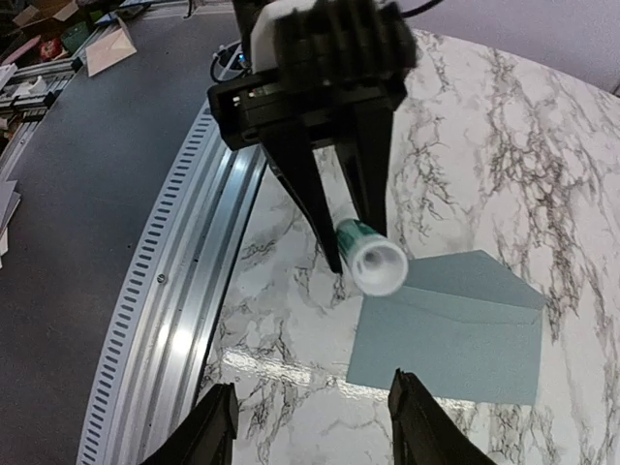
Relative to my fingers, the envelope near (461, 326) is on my right.
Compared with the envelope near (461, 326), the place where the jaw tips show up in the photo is lower.
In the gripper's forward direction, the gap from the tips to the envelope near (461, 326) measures 7 in.
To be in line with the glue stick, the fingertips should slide 1 in to the right.
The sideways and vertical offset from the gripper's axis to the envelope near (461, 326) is 7 in to the right and 6 in down.
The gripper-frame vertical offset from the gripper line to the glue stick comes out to 1 in up.
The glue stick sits 5 in from the camera.
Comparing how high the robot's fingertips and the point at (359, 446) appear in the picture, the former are higher.
